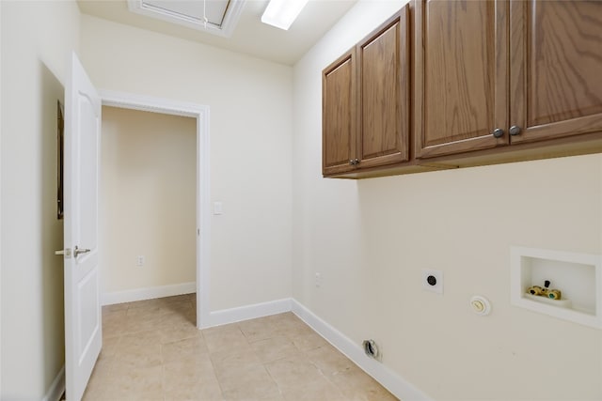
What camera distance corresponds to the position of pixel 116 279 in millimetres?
3391

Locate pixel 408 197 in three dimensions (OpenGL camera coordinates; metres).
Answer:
(0.65, 0.02, -1.73)

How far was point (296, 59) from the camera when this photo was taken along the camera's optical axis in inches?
119

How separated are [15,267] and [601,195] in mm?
2355

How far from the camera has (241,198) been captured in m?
2.92

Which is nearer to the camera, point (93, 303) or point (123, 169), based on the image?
point (93, 303)

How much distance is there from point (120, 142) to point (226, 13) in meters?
2.10

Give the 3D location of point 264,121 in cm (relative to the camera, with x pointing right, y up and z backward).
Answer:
(-38, 83, -303)

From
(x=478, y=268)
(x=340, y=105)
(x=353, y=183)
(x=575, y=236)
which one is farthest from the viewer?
(x=353, y=183)

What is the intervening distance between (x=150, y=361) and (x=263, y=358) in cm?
85

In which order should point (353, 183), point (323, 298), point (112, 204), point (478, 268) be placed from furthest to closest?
1. point (112, 204)
2. point (323, 298)
3. point (353, 183)
4. point (478, 268)

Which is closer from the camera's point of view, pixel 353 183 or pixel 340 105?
pixel 340 105

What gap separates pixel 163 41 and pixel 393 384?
3.27 metres

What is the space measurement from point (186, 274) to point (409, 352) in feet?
9.76

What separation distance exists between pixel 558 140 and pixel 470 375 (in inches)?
46.0

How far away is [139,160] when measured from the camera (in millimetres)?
3533

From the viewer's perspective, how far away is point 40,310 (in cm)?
156

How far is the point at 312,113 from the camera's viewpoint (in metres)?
2.75

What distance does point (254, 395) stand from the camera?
180 centimetres

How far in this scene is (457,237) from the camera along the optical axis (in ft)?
4.75

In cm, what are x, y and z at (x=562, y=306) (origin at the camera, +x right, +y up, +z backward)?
(98, -40, -108)

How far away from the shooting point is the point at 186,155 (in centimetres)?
378

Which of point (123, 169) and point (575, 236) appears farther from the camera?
point (123, 169)
